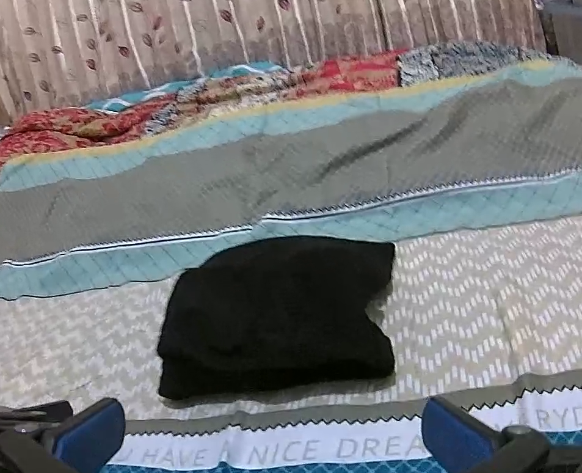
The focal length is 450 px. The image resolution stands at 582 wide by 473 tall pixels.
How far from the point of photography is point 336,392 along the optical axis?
0.324m

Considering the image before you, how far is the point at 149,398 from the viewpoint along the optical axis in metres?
0.373

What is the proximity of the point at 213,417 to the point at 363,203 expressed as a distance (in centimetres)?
30.8

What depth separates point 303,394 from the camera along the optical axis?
33.1cm

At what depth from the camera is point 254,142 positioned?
26.12 inches

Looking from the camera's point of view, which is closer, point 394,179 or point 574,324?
point 574,324

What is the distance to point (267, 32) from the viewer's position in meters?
0.988

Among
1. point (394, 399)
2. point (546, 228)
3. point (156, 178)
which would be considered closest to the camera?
point (394, 399)

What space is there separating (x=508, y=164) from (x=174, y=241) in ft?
1.413

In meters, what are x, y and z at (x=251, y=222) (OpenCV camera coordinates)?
(-0.049, -0.018, 0.570)

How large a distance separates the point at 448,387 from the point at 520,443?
24.2 cm

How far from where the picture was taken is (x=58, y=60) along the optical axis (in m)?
1.018

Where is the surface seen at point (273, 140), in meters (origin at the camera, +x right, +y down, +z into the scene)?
(-0.025, -0.139, 0.651)

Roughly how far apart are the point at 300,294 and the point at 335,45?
0.812 meters

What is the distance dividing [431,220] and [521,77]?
29.4 centimetres

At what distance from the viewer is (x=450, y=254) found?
0.436 m

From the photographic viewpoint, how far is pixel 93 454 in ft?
0.319

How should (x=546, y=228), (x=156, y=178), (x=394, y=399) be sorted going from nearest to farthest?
(x=394, y=399) → (x=546, y=228) → (x=156, y=178)

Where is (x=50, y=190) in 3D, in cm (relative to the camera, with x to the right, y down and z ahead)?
(-42.6, -9.5, 73.5)

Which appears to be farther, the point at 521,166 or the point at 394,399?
the point at 521,166

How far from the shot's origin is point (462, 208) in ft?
1.599

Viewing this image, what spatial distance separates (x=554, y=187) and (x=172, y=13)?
35.39 inches

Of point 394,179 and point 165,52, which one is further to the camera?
point 165,52
